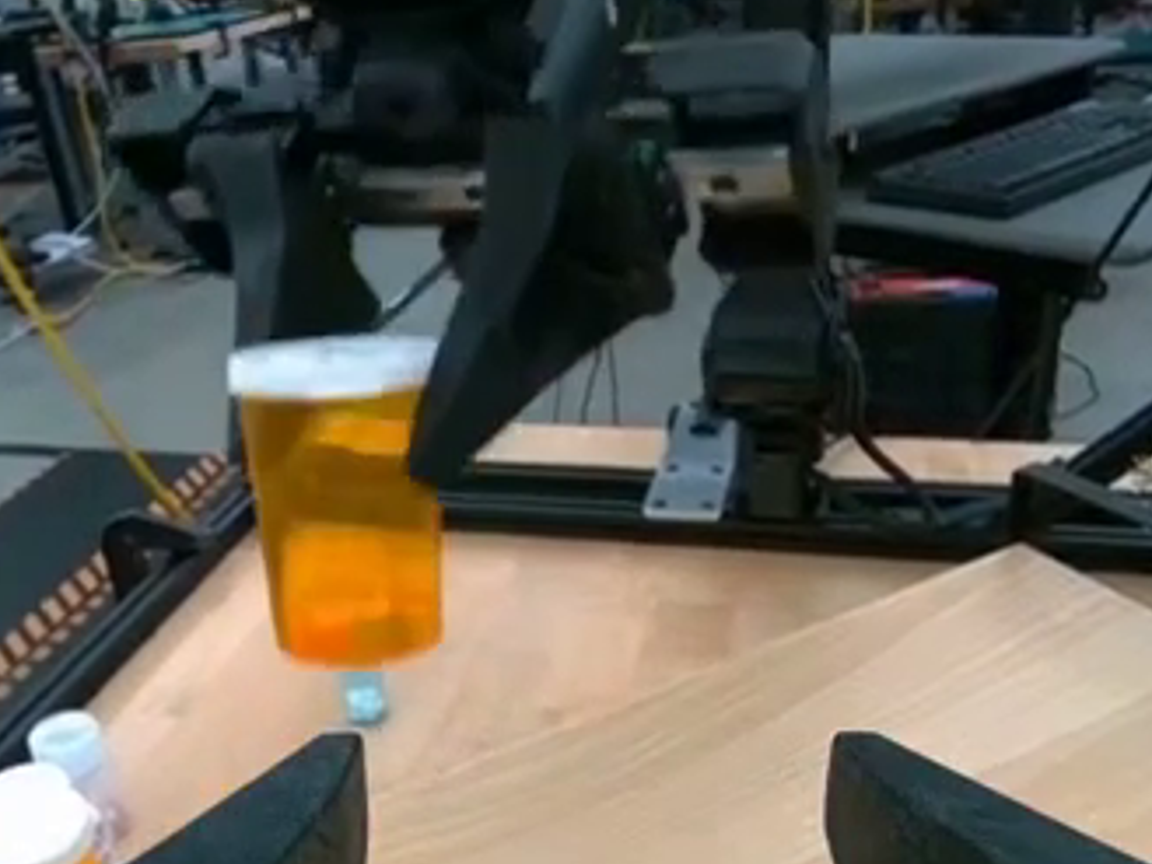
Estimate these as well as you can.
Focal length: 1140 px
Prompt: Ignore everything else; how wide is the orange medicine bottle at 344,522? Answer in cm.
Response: About 3.8 centimetres

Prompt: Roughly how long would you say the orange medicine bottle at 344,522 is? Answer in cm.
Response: About 6.9 centimetres

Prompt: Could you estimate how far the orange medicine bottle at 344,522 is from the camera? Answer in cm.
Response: About 23.6 centimetres

